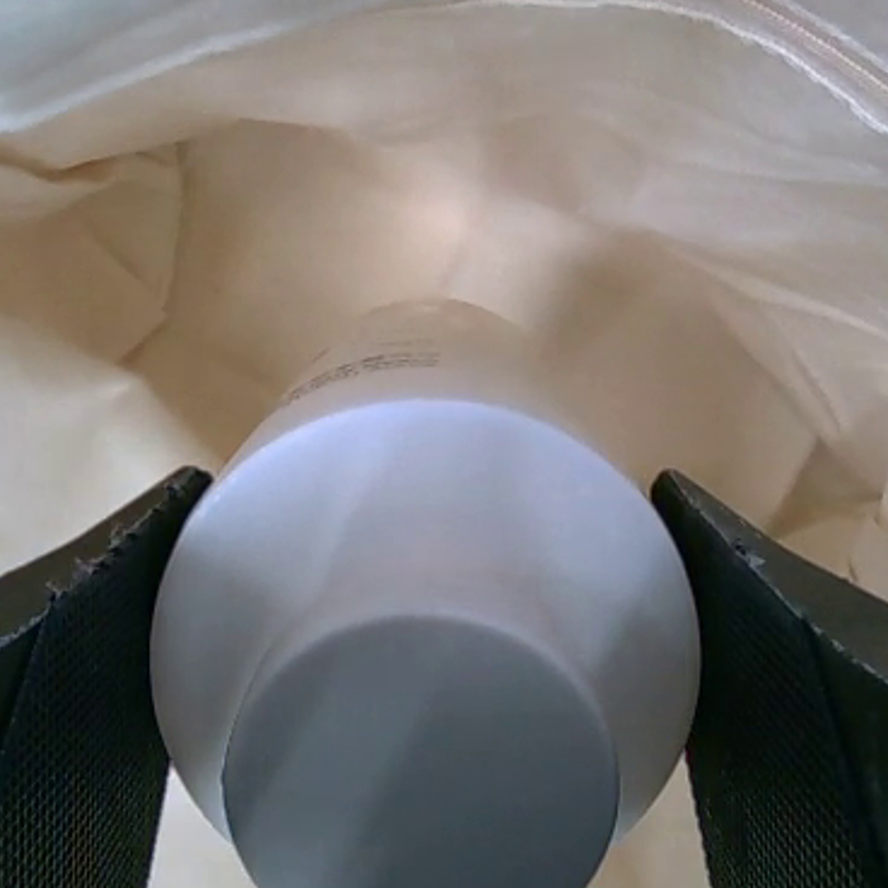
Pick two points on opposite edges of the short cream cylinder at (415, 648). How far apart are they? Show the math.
True span ≈ 5.6 cm
Edge pixels: (249, 442), (596, 872)
Span in pixels = √((596 - 249)² + (872 - 442)²) = 553 px
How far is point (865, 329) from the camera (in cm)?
26.5
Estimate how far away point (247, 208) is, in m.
0.369
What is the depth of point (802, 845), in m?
0.085
